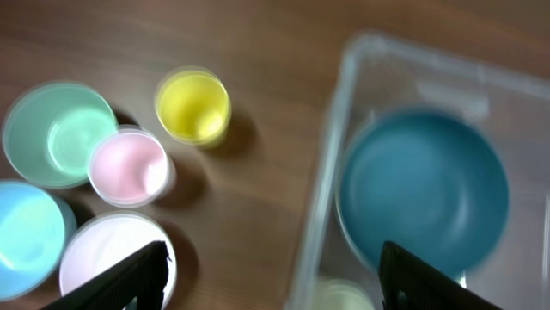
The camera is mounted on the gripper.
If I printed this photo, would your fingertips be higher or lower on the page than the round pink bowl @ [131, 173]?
Lower.
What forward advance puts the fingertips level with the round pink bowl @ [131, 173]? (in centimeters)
23.2 cm.
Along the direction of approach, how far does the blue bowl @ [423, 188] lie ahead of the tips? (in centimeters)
24.1 cm.
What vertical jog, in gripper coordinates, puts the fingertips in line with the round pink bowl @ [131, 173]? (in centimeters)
10.2 cm down.
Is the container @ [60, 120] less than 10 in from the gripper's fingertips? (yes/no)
No.
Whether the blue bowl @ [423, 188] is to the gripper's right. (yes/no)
Yes.
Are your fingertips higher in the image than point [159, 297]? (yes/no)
Yes.
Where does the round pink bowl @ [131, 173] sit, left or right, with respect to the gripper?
Left.
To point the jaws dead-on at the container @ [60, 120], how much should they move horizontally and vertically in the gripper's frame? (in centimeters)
28.2 cm left / 4.5 cm down.
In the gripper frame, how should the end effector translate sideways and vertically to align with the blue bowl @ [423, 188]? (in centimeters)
19.5 cm right / 12.8 cm down.
